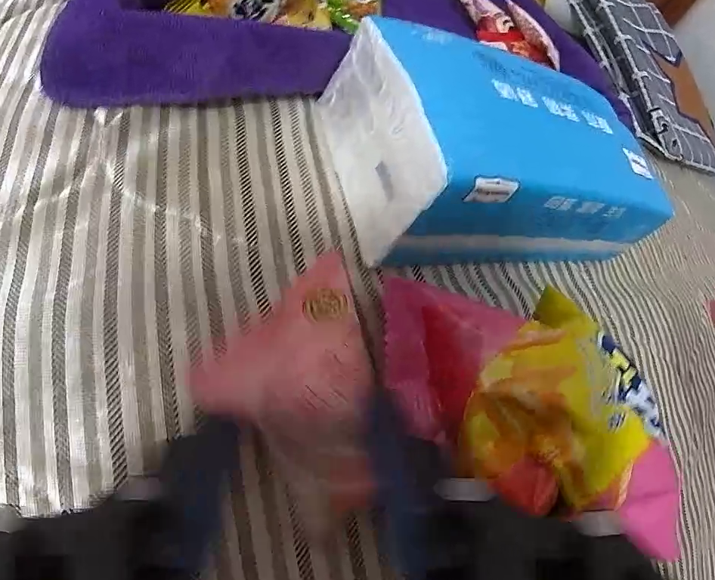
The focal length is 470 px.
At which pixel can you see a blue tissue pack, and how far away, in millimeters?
[512,138], 145 millimeters

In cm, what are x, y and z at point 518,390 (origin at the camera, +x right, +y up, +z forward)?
(3.9, -2.4, 10.6)

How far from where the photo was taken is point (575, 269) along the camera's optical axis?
0.225 meters

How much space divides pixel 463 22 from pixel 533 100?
196 mm

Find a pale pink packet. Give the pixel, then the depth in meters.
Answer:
[301, 366], 0.123 meters

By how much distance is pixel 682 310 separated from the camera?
0.262 m

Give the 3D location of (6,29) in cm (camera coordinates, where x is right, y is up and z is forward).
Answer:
(-17.4, 13.5, 15.8)

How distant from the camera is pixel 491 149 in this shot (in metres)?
0.138

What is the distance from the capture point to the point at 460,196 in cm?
13.6

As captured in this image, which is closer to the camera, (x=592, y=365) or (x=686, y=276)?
(x=592, y=365)

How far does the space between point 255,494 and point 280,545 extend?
0.017m

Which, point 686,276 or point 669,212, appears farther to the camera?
point 686,276

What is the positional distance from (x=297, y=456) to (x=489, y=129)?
0.116m

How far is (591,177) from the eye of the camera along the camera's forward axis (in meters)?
0.162

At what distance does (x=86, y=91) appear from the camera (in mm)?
149

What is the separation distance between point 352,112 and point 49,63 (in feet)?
0.409

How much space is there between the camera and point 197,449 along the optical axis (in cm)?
9.2

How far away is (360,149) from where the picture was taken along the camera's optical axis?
168 mm

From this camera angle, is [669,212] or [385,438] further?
[669,212]

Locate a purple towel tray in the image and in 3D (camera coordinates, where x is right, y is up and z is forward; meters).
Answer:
[172, 56], at (-0.069, 0.090, 0.152)
